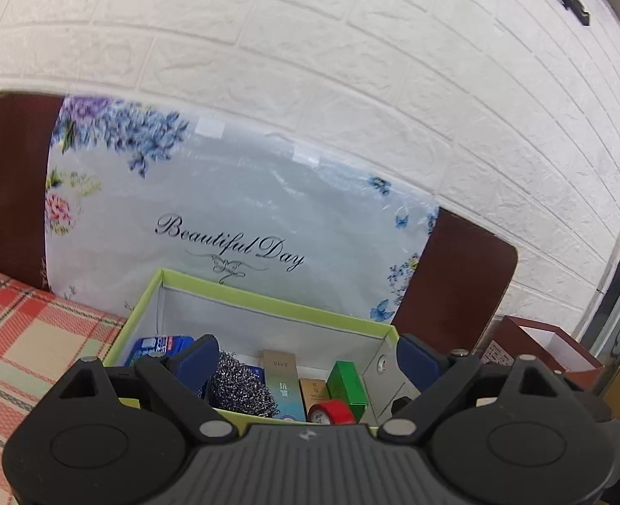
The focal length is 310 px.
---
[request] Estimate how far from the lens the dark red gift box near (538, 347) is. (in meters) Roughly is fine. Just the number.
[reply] 0.41
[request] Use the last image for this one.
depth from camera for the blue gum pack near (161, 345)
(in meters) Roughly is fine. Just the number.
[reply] 0.23
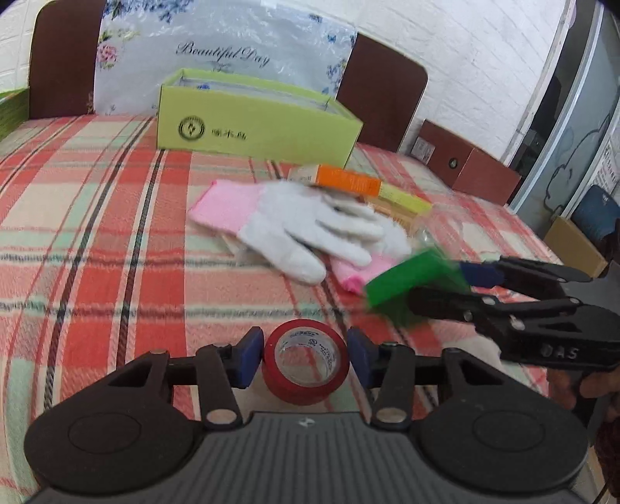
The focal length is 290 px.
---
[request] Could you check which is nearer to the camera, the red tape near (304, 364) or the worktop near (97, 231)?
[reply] red tape
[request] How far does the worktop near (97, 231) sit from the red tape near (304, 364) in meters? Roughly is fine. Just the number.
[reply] 0.20
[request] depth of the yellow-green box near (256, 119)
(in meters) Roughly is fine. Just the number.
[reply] 0.34
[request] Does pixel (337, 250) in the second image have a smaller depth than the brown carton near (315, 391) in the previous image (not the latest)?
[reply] yep
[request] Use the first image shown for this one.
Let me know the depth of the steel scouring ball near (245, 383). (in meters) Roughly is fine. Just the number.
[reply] 0.24
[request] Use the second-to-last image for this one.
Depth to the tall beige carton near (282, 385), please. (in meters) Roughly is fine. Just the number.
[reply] 0.31
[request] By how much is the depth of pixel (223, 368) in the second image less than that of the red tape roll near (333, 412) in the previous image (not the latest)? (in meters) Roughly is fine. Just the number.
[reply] 0.15
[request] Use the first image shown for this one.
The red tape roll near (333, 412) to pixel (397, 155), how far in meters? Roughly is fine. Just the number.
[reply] 0.30
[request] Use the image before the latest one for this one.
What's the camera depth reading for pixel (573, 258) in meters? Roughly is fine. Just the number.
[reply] 0.52
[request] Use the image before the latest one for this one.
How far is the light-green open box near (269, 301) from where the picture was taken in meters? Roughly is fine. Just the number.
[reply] 0.33
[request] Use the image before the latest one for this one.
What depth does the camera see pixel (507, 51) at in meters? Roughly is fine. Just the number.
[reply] 0.33
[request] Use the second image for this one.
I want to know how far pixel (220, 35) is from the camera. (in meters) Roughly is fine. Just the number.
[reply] 0.37
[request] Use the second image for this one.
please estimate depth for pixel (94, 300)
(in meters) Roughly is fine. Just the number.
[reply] 0.16
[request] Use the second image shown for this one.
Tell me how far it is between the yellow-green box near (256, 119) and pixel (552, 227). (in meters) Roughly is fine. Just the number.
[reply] 1.61
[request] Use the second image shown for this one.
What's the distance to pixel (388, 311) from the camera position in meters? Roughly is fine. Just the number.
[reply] 0.22
